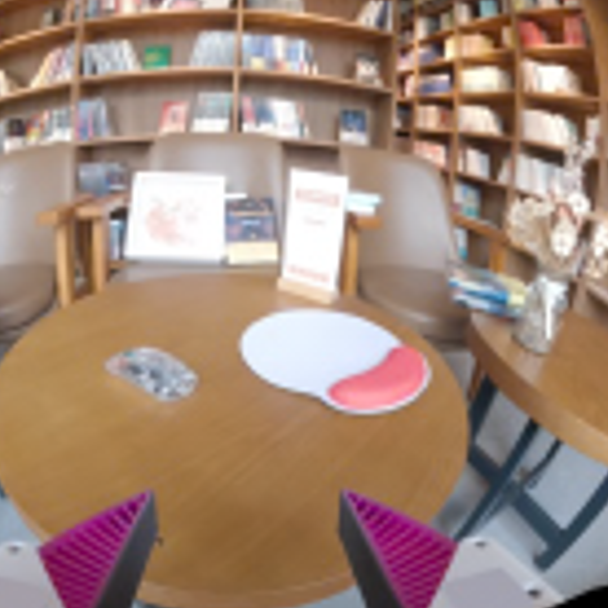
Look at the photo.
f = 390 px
Q: Where along the depth axis is the round wooden table at (235, 456), counting from the camera? A rough figure will do.
A: It's roughly 0.33 m from the lens.
Q: Please tell me the depth of the small grey mouse at (156, 376) as seen from the camera. A rough figure will do.
A: The depth is 0.40 m.
Q: Depth reading at pixel (191, 403)? A rough figure will do.
A: Close to 0.39 m.
